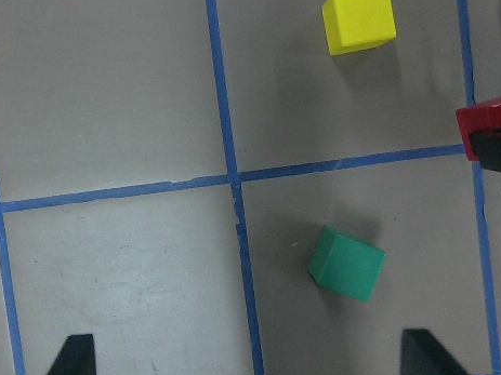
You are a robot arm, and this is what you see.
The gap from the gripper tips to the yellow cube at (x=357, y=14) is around 36.3 cm.
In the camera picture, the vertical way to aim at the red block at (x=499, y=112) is up.
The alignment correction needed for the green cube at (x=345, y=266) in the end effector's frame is 11.2 cm to the right and 6.9 cm down.
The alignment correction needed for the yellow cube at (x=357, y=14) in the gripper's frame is 12.0 cm to the right and 15.6 cm up.
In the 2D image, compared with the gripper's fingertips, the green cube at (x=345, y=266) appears higher.
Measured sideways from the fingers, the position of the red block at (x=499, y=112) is 20.0 cm to the right.
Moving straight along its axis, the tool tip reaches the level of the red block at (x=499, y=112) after 21.6 cm.
